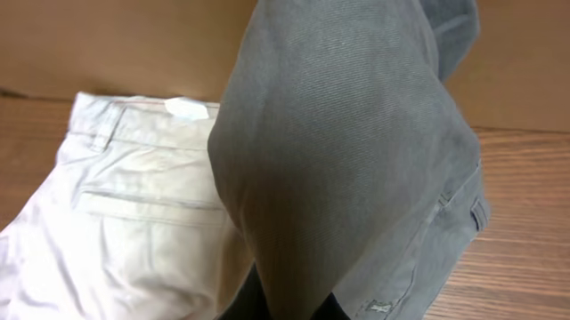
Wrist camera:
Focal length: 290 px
Is the table at (x=534, y=221) farther from the camera than the point at (x=28, y=128), or is it the other way around? Reply in plain English.
The point at (x=28, y=128) is the more distant one.
If I'm looking through this camera, how far away is the point at (x=174, y=101) (centimetres)? Reply in plain English.
Estimated at 31.6 cm.
Judging from the image, how far is the point at (x=148, y=221) from the table at (x=534, y=221) (centimetres)? Reply in plain English.
Approximately 38.0 cm.
Find the depth of the point at (x=513, y=116). Measure in centimetres. Reply in plain English.
That's 26.6 cm.
Of the point at (x=348, y=96) and the point at (x=148, y=221), which one is farther from the camera? Reply in plain English.
The point at (x=148, y=221) is farther.
Give the depth of the point at (x=303, y=249) relative to the camera. Measure in centimetres. Reply in plain English.
The camera is 8.6 cm from the point at (x=303, y=249).
